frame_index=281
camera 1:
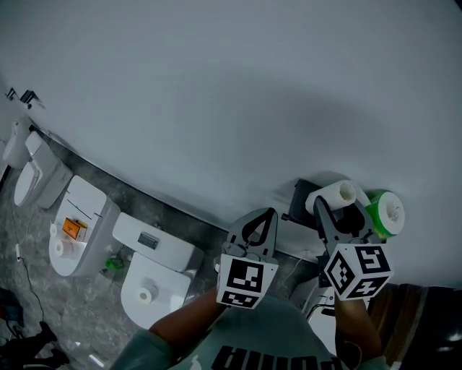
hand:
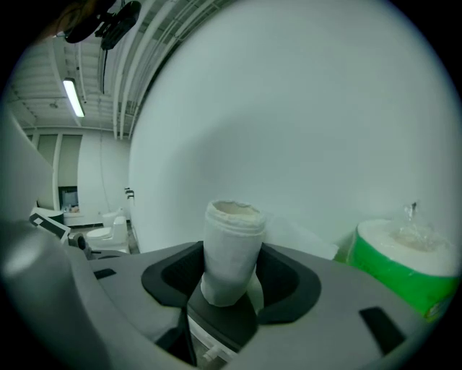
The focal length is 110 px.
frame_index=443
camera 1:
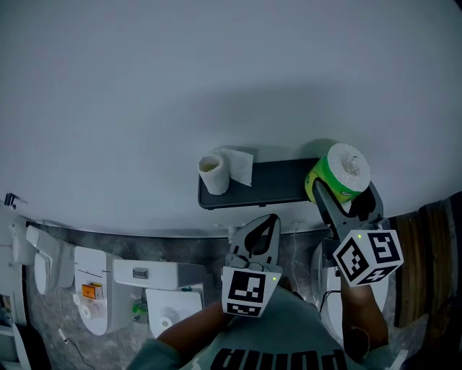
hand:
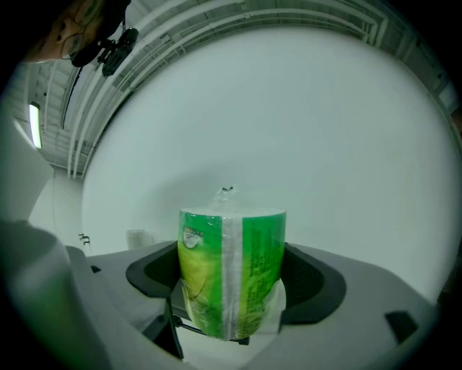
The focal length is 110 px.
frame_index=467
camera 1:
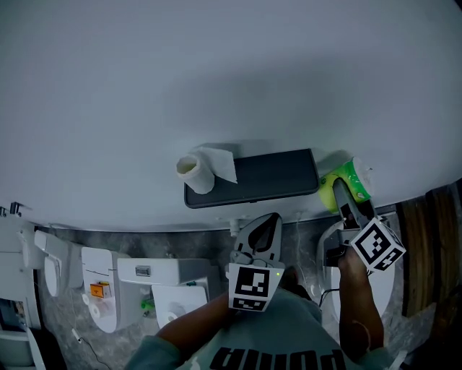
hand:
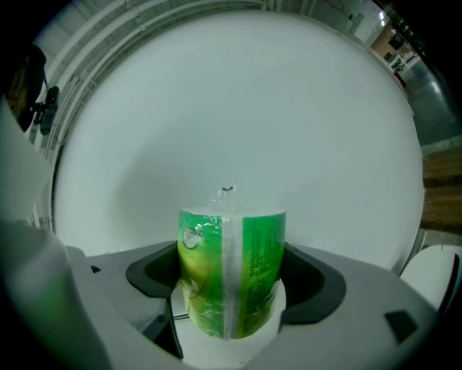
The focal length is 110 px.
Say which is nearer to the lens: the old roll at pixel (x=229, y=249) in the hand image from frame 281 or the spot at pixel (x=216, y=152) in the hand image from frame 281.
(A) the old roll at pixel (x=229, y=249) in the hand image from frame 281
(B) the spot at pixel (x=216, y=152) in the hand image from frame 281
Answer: (A)
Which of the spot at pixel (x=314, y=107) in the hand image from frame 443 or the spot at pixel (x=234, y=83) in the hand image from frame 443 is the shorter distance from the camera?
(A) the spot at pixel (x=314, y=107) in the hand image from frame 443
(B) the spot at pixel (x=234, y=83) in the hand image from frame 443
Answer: (A)
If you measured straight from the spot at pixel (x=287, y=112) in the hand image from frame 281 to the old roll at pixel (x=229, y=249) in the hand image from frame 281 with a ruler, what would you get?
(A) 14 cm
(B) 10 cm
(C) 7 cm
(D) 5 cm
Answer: (A)
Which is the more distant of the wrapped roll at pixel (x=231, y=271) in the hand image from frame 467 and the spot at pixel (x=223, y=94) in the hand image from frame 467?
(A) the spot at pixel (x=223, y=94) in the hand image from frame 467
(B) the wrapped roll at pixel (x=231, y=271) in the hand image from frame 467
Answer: (A)
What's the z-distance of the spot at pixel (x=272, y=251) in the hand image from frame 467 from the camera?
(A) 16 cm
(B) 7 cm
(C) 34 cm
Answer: (B)
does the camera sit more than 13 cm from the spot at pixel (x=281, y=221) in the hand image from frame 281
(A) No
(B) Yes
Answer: (A)
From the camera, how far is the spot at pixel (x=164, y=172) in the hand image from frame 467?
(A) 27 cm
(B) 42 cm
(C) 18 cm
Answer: (C)
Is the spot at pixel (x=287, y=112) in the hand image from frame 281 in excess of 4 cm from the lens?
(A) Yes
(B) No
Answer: (A)
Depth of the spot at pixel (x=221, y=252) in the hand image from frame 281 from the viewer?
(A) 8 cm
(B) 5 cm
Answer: (A)
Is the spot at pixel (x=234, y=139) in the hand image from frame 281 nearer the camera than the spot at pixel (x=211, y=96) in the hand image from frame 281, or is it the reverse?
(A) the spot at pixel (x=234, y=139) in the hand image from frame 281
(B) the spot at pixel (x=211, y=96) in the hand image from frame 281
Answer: (A)
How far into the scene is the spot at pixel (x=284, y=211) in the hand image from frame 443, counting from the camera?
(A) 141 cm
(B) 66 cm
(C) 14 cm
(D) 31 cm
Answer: (C)
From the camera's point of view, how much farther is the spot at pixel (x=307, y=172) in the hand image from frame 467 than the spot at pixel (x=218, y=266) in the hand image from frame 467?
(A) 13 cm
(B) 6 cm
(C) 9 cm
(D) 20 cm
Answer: (C)
